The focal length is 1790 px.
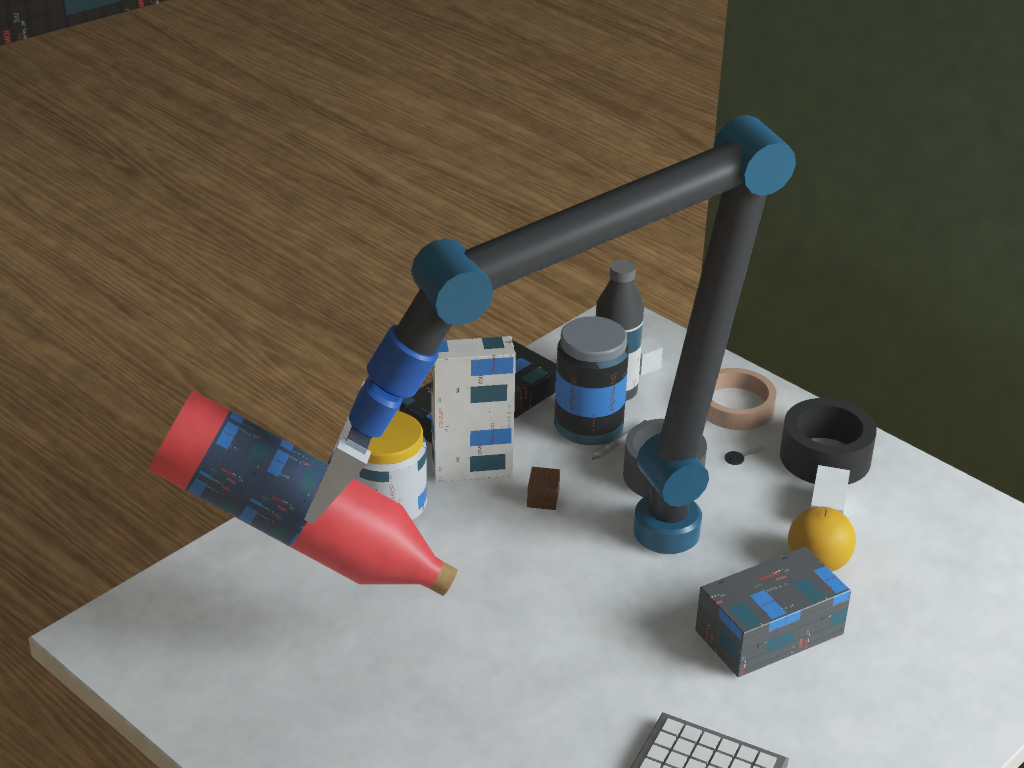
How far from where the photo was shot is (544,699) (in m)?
1.773

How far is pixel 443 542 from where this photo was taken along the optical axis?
77.15 inches

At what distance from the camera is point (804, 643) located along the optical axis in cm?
182.8

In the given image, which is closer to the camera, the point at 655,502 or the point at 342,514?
the point at 342,514

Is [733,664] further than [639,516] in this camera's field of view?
No

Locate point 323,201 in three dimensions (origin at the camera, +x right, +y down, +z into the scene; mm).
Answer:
(-423, -409, 4010)

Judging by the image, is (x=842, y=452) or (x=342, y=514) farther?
(x=842, y=452)

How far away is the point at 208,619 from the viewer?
1.854m

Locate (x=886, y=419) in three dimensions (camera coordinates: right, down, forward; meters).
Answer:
(0.503, 0.048, 2.403)

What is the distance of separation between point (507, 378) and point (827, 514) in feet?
1.235

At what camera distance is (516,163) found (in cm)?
416.9

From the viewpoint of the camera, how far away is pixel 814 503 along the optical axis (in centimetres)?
197.2

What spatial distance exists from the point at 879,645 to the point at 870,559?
13.4 centimetres

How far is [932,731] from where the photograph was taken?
1748mm

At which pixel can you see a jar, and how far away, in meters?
[591,380], 2.042 meters

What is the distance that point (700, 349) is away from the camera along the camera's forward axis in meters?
1.819

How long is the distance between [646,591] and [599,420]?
25.3 cm

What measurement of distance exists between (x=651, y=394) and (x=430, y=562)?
53.2 cm

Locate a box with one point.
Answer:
[772, 611]
